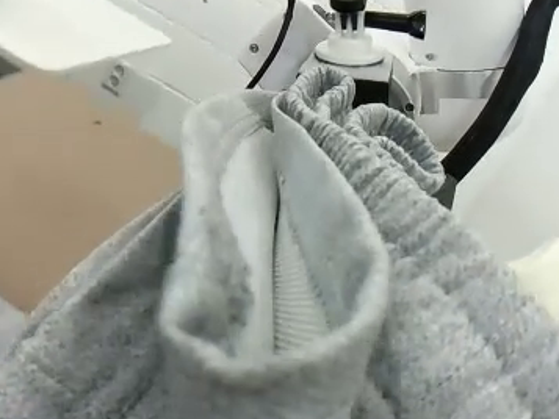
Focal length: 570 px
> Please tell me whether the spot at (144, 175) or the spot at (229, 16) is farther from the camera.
spot at (229, 16)
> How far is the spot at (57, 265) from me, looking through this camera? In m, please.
0.5
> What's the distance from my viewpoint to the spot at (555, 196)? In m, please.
1.7
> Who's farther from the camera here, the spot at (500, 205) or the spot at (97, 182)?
spot at (500, 205)
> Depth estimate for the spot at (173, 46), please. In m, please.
1.7
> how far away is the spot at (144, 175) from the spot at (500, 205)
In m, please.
1.4
